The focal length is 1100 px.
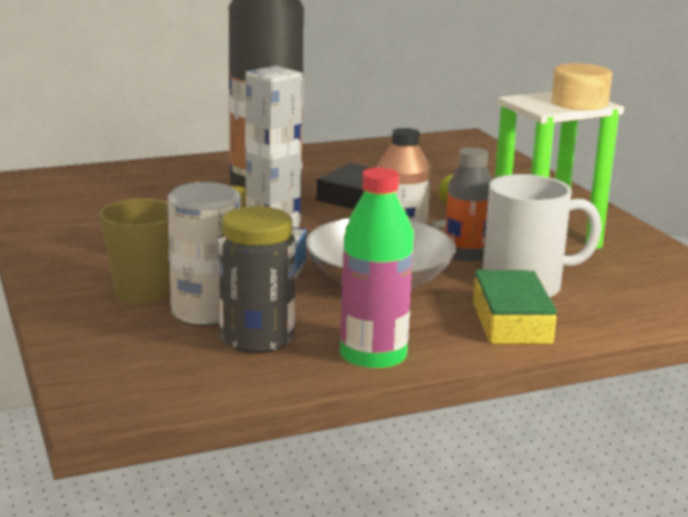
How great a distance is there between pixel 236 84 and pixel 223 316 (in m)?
0.389

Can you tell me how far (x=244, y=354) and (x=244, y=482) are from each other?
4.437 feet

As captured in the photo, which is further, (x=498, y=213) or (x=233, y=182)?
(x=233, y=182)

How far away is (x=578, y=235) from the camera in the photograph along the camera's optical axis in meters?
1.269

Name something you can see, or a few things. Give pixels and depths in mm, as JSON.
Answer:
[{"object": "mug", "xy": [534, 227], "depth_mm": 1072}, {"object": "bottle", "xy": [468, 205], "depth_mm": 1162}, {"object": "can", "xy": [197, 249], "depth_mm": 990}, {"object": "cylinder", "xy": [580, 87], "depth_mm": 1148}]

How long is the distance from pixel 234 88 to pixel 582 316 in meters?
0.483

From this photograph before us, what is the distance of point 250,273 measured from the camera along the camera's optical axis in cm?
94.3

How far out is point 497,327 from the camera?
1001 millimetres

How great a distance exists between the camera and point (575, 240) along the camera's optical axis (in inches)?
49.30

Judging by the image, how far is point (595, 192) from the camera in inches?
47.68

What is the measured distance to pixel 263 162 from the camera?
1.212 meters

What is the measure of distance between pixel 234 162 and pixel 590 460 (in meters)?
1.376

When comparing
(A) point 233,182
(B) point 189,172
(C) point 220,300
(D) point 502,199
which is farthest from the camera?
(B) point 189,172

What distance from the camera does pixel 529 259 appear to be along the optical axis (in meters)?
1.085

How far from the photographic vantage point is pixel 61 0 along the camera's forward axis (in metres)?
2.206

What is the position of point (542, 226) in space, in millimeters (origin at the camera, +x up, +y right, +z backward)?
(31, 193, -1073)

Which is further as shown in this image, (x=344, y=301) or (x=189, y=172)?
(x=189, y=172)

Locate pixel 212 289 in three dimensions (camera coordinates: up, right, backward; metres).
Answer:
(-0.028, -0.121, -1.007)
